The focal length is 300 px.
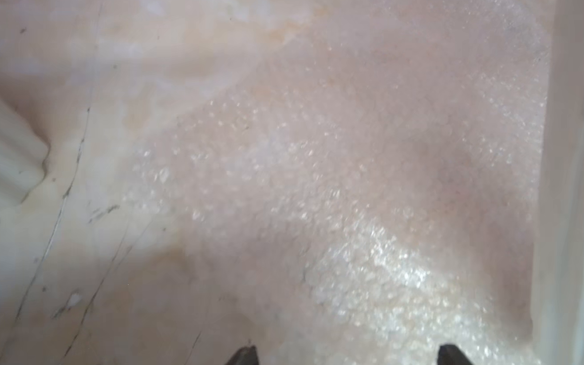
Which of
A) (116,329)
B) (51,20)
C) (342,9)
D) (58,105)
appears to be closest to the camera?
(116,329)

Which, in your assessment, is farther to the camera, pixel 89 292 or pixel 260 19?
pixel 260 19

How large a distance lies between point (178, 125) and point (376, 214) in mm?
149

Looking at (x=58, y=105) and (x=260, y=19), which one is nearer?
(x=58, y=105)

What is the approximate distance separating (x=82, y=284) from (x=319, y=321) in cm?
13.1

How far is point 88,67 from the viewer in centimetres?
23.0

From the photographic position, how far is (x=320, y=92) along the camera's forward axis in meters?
0.245

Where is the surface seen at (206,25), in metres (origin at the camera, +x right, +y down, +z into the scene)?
(-0.064, -0.116, 0.256)

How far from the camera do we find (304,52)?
0.258 metres

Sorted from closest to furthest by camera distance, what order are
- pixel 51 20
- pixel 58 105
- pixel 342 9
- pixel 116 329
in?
pixel 116 329 < pixel 58 105 < pixel 51 20 < pixel 342 9

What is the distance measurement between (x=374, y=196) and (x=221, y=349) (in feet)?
0.439

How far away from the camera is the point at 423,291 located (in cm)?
19.4

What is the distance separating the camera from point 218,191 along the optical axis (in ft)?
0.680

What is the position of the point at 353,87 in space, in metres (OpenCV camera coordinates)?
(0.054, -0.075, 0.250)

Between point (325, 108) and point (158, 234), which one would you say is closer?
point (158, 234)

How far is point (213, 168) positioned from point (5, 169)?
0.096m

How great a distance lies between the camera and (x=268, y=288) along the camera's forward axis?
0.188m

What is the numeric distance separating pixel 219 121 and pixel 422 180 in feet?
0.517

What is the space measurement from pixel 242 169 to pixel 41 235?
11.1 cm

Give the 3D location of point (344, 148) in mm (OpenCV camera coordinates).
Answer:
(42, -24, 227)

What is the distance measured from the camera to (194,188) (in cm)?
20.7

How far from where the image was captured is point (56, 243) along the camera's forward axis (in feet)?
0.620

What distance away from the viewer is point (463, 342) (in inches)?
7.26
